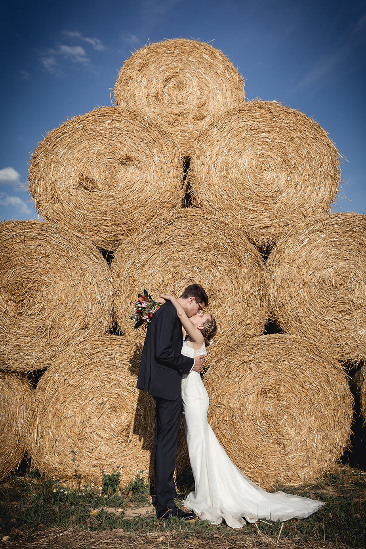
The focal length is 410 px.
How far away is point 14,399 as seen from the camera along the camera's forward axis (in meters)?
4.36

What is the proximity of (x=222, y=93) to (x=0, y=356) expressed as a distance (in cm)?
410

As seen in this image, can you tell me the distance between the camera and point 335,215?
14.7 feet

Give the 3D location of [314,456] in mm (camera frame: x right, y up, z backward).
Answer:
(1371, -1891, -4198)

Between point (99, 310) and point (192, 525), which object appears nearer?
point (192, 525)

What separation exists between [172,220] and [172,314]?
123cm

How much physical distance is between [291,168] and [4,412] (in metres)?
4.14

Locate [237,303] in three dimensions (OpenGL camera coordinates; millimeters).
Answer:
(597, -318, -4397)

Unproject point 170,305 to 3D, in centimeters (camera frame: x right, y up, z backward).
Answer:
(-12, -29, -382)

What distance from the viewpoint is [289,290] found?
4.39 m

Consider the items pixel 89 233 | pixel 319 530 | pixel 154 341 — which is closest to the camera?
pixel 319 530

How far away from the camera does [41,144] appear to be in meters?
4.65

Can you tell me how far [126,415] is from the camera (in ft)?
14.2

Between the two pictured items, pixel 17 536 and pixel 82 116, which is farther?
pixel 82 116

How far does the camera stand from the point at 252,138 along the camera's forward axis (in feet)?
15.6

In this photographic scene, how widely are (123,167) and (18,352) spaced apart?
233cm

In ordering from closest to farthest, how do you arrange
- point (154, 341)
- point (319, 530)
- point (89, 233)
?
point (319, 530), point (154, 341), point (89, 233)

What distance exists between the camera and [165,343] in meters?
3.66

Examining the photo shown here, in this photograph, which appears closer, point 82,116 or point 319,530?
point 319,530

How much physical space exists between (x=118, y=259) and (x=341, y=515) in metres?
3.16

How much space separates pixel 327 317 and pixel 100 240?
265 centimetres

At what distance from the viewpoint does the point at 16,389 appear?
14.4 ft

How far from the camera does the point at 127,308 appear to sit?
14.5 ft
